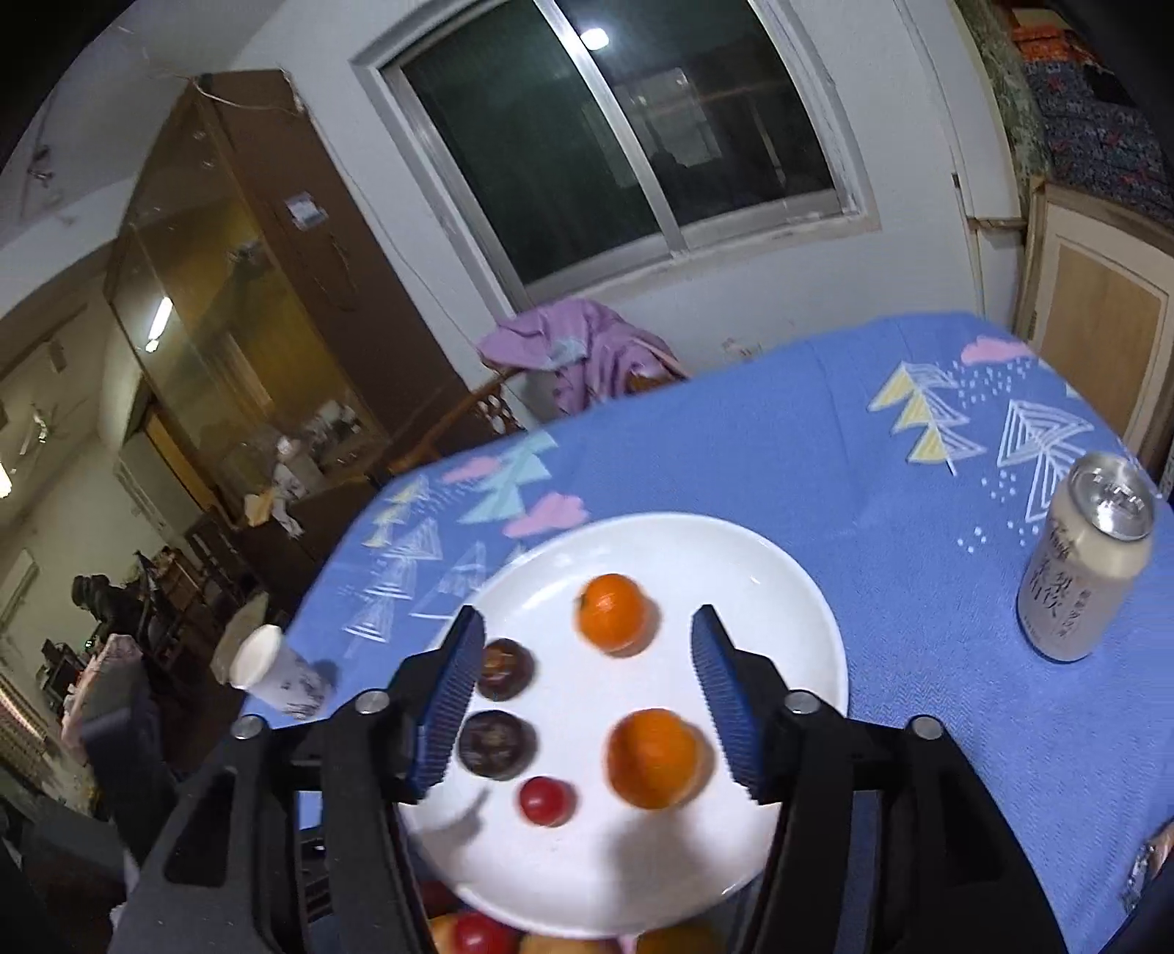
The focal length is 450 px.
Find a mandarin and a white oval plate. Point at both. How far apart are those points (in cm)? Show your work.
Mandarin: at (613, 610), depth: about 23.6 cm
White oval plate: at (621, 869), depth: about 15.8 cm
Offset across the image: about 11.3 cm
Depth offset = 23.6 - 15.8 = 7.8 cm
Distance = sqrt(offset across the image^2 + depth offset^2) = sqrt(11.3^2 + 7.8^2) = 13.7 cm
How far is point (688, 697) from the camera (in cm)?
22.1
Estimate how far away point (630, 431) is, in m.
0.448
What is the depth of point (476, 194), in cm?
116.5
